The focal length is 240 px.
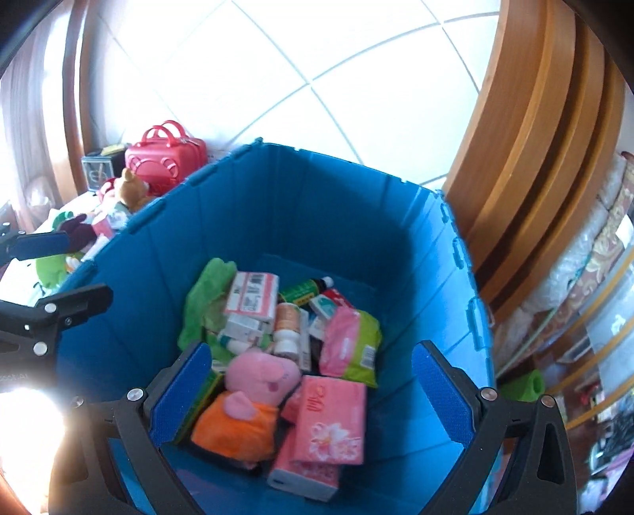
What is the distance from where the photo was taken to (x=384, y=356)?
38.8 centimetres

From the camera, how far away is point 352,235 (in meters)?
0.542

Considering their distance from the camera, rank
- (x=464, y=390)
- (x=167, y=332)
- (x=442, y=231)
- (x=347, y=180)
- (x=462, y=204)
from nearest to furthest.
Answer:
(x=464, y=390) < (x=167, y=332) < (x=442, y=231) < (x=347, y=180) < (x=462, y=204)

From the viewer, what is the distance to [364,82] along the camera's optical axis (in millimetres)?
476

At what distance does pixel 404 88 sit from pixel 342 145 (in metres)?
0.244

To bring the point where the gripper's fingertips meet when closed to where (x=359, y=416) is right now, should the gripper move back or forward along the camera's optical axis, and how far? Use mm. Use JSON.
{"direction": "forward", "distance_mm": 125}

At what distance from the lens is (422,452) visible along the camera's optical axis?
0.173 meters

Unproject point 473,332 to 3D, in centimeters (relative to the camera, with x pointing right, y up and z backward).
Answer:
(15.7, -6.1, -19.6)

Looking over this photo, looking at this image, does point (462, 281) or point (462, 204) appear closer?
point (462, 281)

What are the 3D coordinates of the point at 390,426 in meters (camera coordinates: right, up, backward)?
(0.101, -0.204, -0.257)

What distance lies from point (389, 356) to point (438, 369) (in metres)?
0.316

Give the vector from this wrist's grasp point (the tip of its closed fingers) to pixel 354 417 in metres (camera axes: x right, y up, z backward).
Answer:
(0.050, -0.142, -0.123)

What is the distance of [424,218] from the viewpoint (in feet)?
1.417

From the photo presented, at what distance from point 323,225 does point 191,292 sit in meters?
0.327

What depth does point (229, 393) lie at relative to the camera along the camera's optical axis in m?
0.289

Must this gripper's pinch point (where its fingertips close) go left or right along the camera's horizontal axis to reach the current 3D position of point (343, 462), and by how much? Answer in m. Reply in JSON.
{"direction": "right", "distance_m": 0.035}

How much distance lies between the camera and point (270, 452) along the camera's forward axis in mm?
283

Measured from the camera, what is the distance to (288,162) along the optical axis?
0.474 metres

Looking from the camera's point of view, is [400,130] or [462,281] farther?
[400,130]

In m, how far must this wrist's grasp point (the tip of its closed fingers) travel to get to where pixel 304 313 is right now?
0.356

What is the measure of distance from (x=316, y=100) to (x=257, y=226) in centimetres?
37.7

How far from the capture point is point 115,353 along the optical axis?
0.195 m

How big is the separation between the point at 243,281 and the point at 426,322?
0.316 meters

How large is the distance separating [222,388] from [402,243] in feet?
1.474

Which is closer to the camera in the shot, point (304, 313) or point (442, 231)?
point (442, 231)

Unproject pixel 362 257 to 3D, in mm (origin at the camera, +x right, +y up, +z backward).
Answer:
(117, 29, -569)

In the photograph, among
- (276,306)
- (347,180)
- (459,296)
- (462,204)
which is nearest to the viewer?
(459,296)
